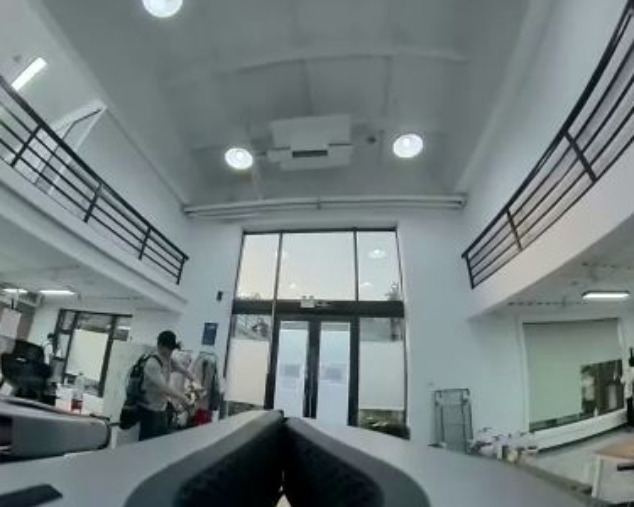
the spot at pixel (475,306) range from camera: 380.3 centimetres
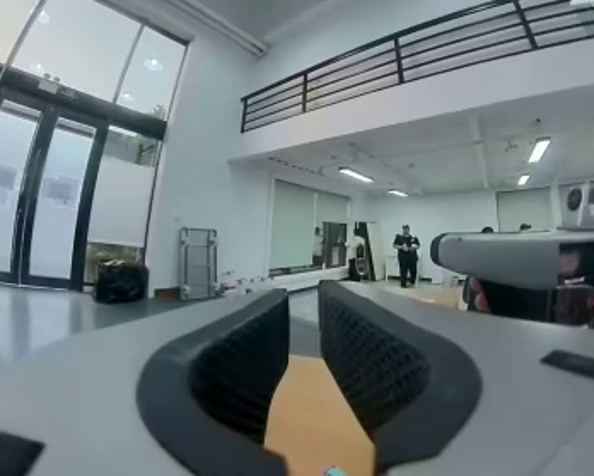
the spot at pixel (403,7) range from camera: 218.8 centimetres
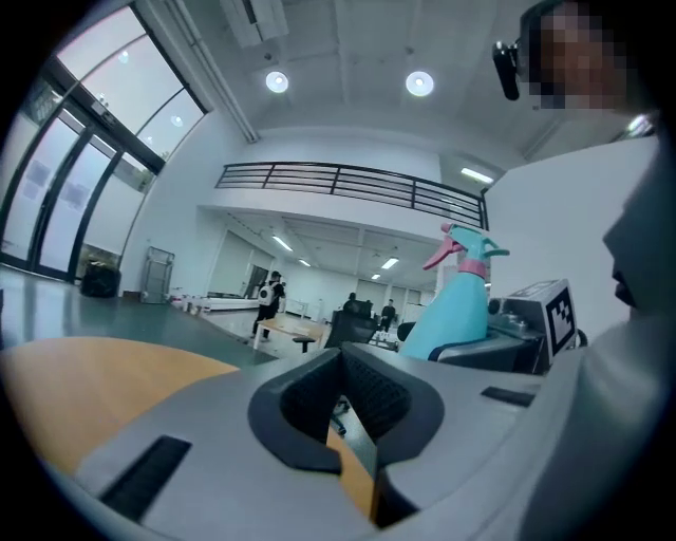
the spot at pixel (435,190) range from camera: 252.8 centimetres
